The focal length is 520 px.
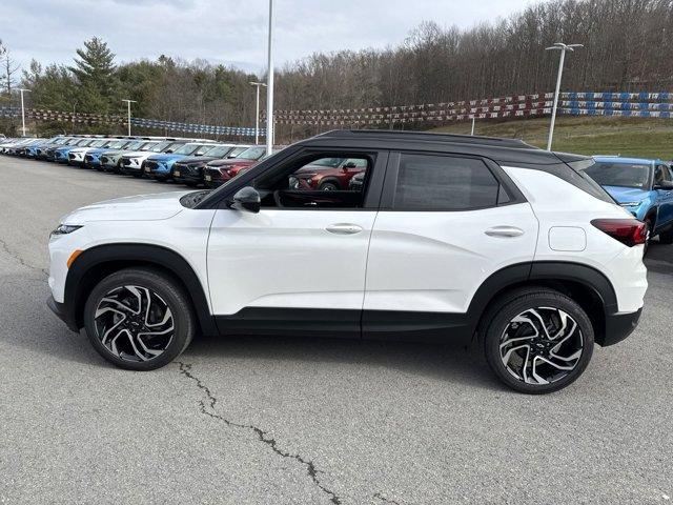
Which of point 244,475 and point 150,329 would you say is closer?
point 244,475

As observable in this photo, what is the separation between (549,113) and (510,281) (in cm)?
5746

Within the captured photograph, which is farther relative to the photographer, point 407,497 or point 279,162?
point 279,162

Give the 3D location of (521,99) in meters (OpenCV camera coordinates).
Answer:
(15.55, -12.89, 43.53)

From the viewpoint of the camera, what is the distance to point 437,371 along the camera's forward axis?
3947 millimetres

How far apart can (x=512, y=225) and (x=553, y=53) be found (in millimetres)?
82580

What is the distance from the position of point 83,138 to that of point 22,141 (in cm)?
980

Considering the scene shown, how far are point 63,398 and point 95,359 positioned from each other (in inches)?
24.3

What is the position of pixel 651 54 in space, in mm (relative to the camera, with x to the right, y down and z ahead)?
(39896, -25110, 65438)

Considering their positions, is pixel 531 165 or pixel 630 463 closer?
pixel 630 463

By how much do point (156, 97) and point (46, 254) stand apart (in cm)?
7849

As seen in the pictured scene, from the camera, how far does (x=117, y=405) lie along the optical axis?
329 centimetres

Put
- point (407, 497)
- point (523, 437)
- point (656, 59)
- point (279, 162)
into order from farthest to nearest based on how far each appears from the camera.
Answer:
point (656, 59) > point (279, 162) > point (523, 437) > point (407, 497)

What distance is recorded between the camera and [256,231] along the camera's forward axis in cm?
356

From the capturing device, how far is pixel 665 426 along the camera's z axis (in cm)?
327

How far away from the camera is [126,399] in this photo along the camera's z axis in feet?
11.1

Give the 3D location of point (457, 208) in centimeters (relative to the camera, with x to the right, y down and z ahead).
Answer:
(83, -30, 352)

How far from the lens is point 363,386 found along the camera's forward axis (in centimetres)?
366

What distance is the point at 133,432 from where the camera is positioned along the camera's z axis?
3.00 meters

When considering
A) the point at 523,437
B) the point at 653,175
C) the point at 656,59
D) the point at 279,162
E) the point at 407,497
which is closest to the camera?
the point at 407,497

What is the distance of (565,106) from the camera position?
48750 mm

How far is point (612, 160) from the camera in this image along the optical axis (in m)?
9.48

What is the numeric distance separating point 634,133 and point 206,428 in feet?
178
